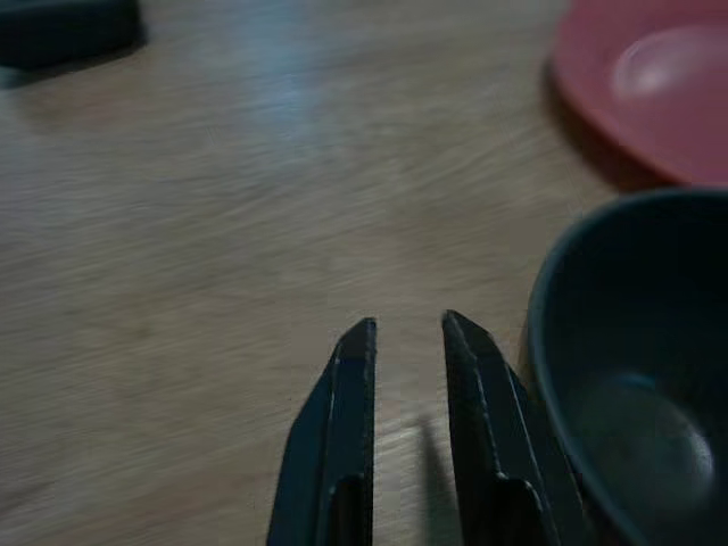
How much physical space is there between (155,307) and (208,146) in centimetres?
8.8

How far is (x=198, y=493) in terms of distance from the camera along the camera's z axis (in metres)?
0.140

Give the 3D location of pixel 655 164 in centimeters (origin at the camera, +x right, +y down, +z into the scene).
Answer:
(12.1, -4.6, 19.6)

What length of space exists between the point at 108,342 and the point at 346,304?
0.285 feet

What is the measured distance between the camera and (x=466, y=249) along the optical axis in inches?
7.56

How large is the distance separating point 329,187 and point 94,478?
13.9 centimetres

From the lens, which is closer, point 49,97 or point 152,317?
point 152,317

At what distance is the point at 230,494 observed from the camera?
139 millimetres

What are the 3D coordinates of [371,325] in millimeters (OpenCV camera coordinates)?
(0, 12, 105)

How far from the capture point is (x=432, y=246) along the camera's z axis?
0.193 meters

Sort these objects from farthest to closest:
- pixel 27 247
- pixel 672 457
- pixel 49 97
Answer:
pixel 49 97
pixel 27 247
pixel 672 457

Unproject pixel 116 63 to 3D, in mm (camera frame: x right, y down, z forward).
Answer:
(-141, -117, 257)

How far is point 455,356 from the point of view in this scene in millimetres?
92

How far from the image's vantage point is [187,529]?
13.4 cm

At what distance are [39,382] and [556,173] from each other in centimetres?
22.4

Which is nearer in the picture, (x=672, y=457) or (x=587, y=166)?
(x=672, y=457)

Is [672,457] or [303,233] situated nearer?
[672,457]

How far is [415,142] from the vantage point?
0.738ft

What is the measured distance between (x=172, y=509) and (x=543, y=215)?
177mm

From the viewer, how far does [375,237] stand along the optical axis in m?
0.195

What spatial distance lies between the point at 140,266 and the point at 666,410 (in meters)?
0.196

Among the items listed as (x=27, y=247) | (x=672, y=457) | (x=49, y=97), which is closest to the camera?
(x=672, y=457)

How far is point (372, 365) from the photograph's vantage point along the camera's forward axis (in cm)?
8.6
